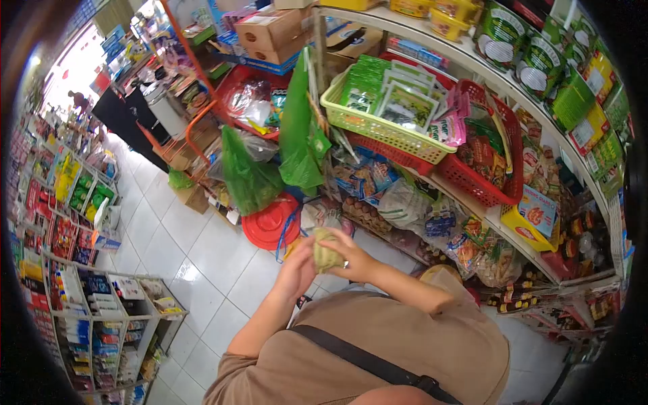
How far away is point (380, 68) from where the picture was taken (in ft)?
1.531

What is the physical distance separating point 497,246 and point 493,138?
621mm

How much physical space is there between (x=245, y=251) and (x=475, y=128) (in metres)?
1.545

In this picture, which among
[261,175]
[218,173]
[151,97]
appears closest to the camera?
[151,97]

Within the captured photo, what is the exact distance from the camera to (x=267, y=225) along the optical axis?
43.30 inches

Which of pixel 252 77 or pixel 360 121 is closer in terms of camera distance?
pixel 360 121

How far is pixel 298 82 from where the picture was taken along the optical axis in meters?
0.475

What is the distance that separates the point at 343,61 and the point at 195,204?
1.407 meters

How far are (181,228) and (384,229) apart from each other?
1626 mm

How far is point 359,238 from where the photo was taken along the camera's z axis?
58.54 inches

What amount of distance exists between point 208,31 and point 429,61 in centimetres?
172.1

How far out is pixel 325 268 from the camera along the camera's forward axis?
38.3 cm

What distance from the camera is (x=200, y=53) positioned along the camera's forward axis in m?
1.094

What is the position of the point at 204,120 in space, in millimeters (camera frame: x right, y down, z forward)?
(-570, -340, 812)

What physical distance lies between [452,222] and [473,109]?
46.2 cm

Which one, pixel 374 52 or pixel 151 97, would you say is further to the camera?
pixel 374 52

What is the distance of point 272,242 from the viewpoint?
108.9cm

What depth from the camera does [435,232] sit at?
2.521 ft

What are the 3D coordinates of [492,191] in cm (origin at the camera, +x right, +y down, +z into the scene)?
(44.6, -0.2, 41.9)

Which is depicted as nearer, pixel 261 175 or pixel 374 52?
pixel 374 52

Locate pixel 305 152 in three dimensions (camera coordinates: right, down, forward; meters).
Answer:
(-0.063, -0.125, 0.641)

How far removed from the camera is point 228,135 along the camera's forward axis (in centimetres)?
69.4

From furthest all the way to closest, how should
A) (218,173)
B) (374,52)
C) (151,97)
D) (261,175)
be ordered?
1. (261,175)
2. (218,173)
3. (374,52)
4. (151,97)
